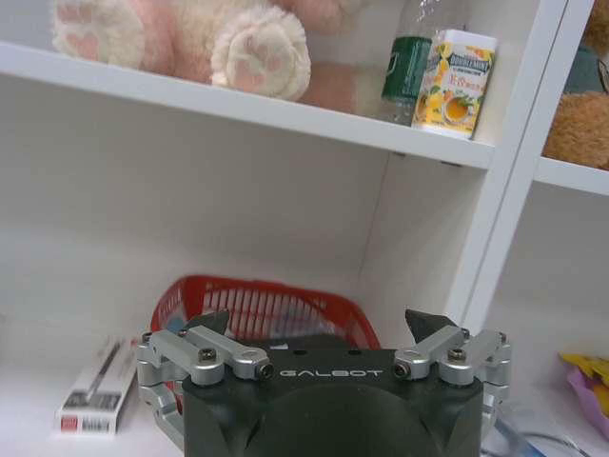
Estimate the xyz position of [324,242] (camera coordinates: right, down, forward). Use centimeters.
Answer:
(3.4, 1.6, 52.7)

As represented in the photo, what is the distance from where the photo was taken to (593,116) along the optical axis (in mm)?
284

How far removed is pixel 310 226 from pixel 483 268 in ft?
0.859

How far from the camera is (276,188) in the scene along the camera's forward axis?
0.501 metres

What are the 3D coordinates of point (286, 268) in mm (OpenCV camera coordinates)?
(-20, 54, 533)

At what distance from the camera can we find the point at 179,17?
0.316 meters

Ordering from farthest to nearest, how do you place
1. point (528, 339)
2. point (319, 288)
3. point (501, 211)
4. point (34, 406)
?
point (528, 339) > point (319, 288) > point (34, 406) > point (501, 211)

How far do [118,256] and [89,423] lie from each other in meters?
0.214

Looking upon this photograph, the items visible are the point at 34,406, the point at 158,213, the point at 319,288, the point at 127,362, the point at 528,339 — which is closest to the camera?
the point at 34,406

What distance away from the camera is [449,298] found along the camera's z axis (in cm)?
30.2

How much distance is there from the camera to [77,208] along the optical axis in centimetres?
48.5

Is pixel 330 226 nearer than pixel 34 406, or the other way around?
pixel 34 406

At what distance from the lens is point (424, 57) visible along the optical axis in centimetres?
33.3

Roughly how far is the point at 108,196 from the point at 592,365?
75.2cm

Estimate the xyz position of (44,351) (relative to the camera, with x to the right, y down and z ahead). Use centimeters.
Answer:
(-32.8, 15.4, 47.0)

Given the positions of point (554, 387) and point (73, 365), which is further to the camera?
point (554, 387)

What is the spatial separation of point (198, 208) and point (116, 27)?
26.3cm

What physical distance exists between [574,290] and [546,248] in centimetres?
9.6

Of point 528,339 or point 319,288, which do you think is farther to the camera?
point 528,339

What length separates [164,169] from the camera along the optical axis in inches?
18.95

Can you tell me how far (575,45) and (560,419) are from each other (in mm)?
543

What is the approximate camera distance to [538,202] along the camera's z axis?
54.3cm

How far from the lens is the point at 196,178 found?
1.601ft
